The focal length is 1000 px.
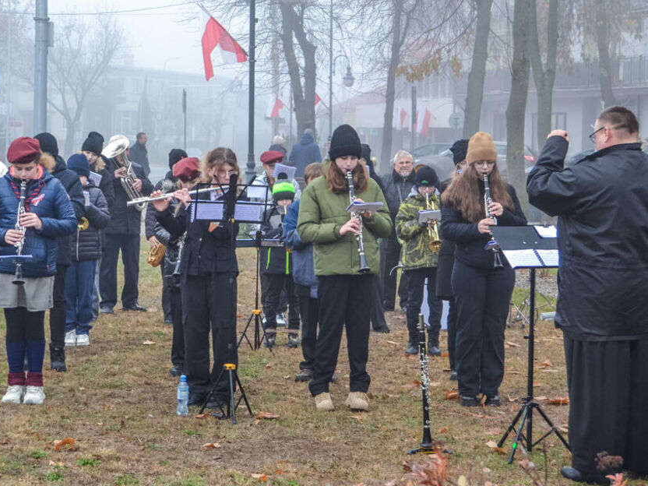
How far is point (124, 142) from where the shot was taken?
11.6 metres

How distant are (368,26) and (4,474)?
28.3 m

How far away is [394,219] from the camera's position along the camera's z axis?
39.5 ft

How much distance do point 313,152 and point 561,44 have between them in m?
18.1

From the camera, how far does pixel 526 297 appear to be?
13332 mm

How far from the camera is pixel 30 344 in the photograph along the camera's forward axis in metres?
7.93

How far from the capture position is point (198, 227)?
7677 mm

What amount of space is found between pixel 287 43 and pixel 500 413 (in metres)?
27.0

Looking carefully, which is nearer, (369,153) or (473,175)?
(473,175)

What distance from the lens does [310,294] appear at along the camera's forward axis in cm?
917

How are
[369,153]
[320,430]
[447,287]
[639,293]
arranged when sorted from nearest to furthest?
[639,293], [320,430], [447,287], [369,153]

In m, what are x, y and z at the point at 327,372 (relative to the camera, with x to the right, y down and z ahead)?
(0.03, 1.03, 7.98)

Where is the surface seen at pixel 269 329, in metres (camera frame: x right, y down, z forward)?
(-0.59, 0.93, 10.71)

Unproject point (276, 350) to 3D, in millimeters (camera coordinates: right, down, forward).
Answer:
(-502, 1123, 10525)

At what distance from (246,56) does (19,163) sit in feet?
41.8

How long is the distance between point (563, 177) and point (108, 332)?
677 centimetres

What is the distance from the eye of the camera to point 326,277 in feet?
25.7

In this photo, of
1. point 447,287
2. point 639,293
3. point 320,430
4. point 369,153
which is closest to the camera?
point 639,293

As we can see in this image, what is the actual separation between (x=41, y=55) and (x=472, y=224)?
11108 mm

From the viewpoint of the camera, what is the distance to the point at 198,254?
7.65 meters

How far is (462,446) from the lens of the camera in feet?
22.2

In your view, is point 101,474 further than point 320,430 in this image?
No

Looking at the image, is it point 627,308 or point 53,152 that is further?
point 53,152
